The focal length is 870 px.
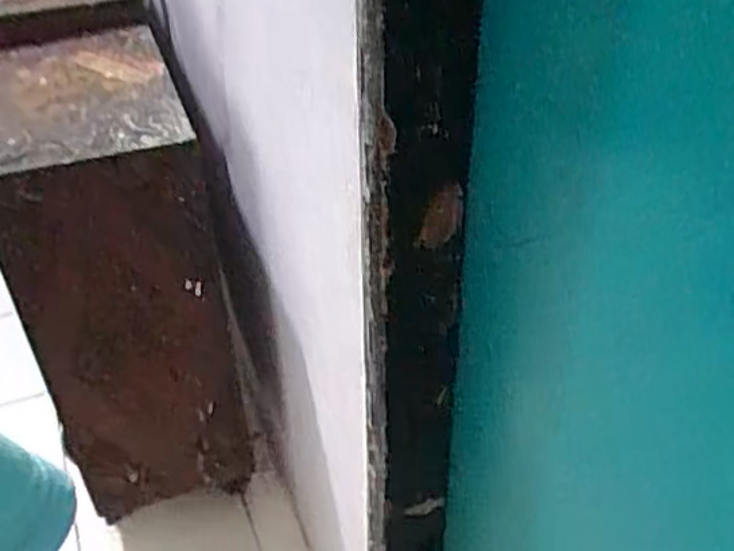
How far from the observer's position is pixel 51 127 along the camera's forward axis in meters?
1.155

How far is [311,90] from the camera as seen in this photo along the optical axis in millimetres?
1161

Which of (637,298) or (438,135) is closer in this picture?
(438,135)

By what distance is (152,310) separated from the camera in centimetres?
120.1

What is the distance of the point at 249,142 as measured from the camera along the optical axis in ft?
4.873

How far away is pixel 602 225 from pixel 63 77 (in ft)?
2.902

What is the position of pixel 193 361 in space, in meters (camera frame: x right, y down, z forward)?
(-0.258, 0.128, 1.301)

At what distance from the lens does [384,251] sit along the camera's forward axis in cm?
76.5

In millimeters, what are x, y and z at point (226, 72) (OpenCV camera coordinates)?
(-219, -319, 1373)

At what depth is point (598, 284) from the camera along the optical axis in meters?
0.745

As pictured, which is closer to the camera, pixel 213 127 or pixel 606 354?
pixel 606 354

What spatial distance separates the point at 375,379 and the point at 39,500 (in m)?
0.567

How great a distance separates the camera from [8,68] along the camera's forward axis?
1.318 m

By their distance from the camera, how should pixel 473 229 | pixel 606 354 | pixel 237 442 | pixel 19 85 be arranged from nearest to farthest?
pixel 473 229 → pixel 606 354 → pixel 19 85 → pixel 237 442

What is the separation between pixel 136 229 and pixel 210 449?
483mm

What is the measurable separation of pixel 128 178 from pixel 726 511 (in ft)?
2.590

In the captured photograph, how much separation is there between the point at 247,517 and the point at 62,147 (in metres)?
0.844

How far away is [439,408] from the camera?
874mm

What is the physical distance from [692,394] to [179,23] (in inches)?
41.71

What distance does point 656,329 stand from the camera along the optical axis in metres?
0.767

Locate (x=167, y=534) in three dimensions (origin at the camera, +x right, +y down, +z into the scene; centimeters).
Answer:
(-38.6, 50.1, 169.3)

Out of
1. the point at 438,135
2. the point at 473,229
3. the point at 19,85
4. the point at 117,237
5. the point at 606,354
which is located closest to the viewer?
the point at 438,135

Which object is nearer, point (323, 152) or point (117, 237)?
point (117, 237)
